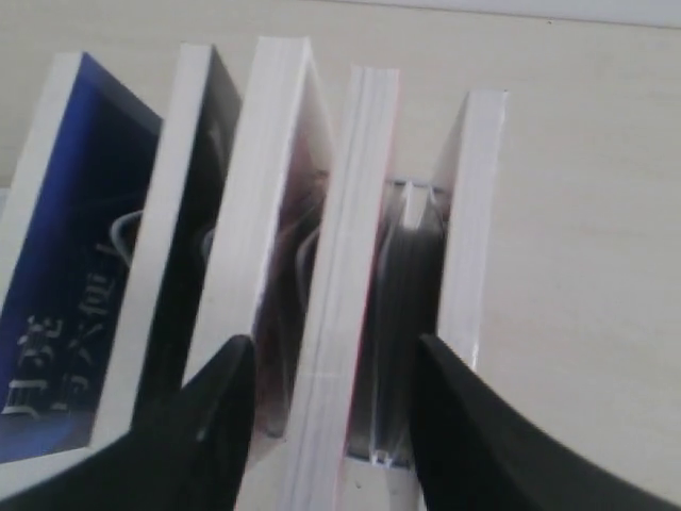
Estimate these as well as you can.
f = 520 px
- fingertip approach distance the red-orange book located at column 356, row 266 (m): 0.042
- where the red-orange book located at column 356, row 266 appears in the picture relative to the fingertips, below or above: above
